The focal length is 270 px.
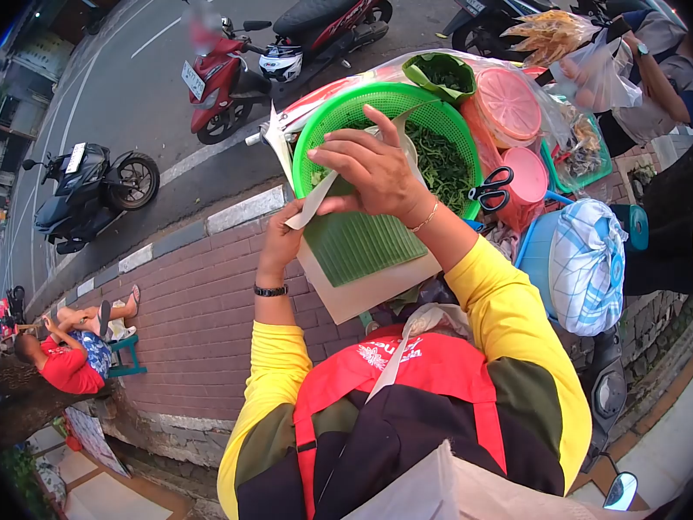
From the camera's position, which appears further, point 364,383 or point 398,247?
point 398,247

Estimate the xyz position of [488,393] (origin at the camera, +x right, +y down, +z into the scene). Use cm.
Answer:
(13.1, 12.4, 19.7)

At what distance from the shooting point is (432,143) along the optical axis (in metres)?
0.531

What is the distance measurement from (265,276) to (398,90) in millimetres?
453

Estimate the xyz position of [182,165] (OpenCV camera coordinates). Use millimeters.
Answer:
(-1337, -766, 1768)

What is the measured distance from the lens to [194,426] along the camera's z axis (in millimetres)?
1568

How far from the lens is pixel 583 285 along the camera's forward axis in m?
0.327

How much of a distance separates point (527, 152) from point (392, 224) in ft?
1.182

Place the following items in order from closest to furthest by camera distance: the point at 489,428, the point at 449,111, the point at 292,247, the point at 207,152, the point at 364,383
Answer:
the point at 489,428 → the point at 364,383 → the point at 292,247 → the point at 449,111 → the point at 207,152

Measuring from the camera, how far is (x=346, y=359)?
0.303 metres

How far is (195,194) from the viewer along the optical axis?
70.56 inches

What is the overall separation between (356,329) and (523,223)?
108.2cm

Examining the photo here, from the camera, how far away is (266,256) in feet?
1.329

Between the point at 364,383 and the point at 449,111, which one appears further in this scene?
the point at 449,111

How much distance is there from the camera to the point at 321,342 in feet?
4.983

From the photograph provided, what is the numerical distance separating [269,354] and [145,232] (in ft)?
7.656

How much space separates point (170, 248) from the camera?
1.653 m

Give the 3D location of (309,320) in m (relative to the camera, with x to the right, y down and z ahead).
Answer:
(-0.210, 0.346, 1.474)

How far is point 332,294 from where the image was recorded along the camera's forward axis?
0.482 m

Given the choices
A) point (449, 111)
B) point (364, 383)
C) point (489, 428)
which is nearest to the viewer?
point (489, 428)

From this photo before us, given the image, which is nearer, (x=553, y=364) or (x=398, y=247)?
(x=553, y=364)

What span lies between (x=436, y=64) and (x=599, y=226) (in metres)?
0.483

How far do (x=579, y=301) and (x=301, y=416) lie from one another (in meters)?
0.480
